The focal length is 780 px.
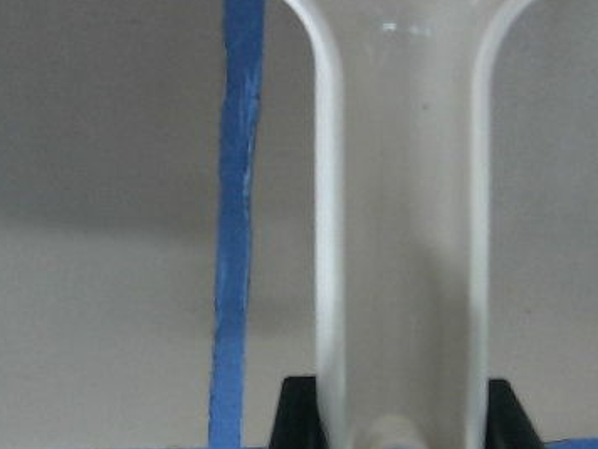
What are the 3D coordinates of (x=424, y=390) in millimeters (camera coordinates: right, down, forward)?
(24, 31, 144)

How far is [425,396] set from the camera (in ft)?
0.473

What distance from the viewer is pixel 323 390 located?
0.463 ft

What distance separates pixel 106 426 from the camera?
23.7 cm

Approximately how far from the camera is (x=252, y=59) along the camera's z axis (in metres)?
0.209

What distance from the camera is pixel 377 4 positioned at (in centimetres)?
14.5

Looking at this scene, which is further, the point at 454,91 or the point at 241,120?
the point at 241,120

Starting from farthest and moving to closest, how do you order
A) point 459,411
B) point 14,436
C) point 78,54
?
point 14,436 > point 78,54 > point 459,411

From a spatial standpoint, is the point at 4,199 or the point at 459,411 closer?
the point at 459,411

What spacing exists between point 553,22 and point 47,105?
138mm

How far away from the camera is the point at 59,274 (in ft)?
0.726

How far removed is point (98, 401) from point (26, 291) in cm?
4.0

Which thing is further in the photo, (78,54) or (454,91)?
(78,54)

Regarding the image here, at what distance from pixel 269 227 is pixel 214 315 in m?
0.031

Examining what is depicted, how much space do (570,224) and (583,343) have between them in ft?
0.137

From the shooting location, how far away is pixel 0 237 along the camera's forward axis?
0.711 ft

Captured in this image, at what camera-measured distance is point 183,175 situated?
0.217m

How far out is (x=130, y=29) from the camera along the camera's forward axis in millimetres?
204

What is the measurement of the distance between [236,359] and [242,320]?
0.042ft

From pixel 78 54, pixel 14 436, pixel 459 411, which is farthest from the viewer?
pixel 14 436

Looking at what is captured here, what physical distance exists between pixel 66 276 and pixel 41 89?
0.052 m

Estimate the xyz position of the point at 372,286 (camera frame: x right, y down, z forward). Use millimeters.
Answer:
(14, 12, 145)

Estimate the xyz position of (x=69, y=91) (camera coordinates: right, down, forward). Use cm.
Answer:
(-6.0, -3.4, 20.7)
